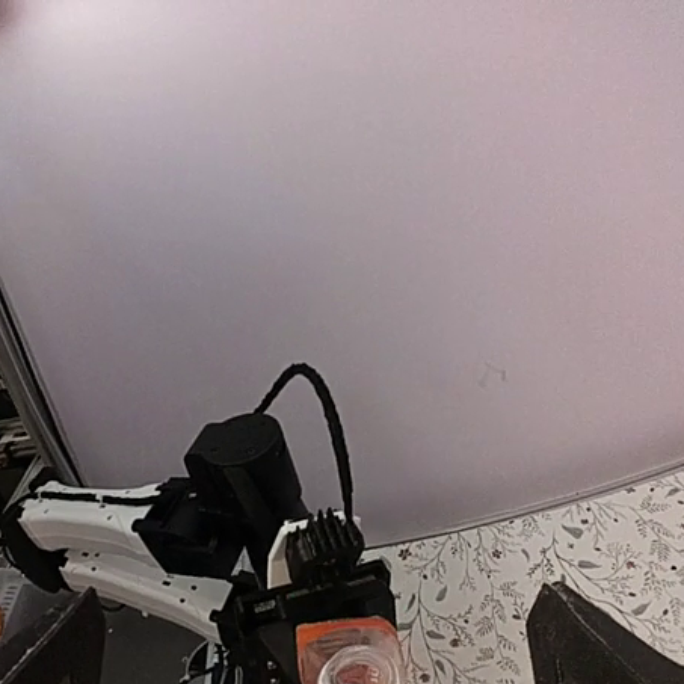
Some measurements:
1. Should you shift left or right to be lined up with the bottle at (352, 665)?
Right
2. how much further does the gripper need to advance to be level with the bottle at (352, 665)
Around 6.3 centimeters
